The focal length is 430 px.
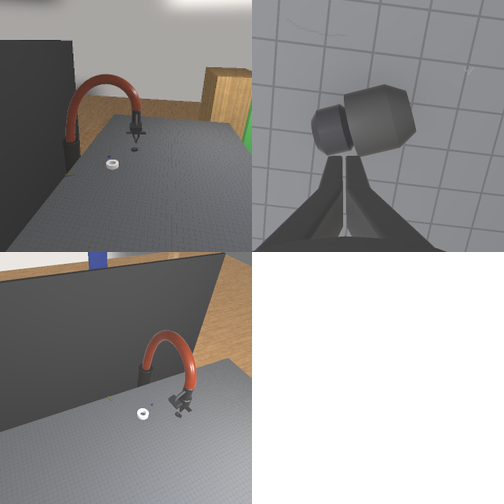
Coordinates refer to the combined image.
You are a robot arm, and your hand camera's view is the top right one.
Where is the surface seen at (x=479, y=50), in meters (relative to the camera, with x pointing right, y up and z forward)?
(0.038, 0.028, 0.162)

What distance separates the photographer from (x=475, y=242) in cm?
19.7

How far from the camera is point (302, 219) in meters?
0.09

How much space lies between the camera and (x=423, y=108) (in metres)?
0.17

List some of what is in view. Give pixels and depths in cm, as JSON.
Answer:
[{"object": "plug", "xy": [365, 122], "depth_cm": 14.6}]

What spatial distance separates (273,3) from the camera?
0.15 m

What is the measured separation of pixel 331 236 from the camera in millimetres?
98

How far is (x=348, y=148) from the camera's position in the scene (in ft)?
0.50

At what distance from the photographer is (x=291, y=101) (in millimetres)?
166

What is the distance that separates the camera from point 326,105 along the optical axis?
0.17 m

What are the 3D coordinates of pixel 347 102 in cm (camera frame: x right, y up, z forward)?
(-1.1, 0.8, 14.9)

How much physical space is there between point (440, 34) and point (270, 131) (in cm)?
7.6
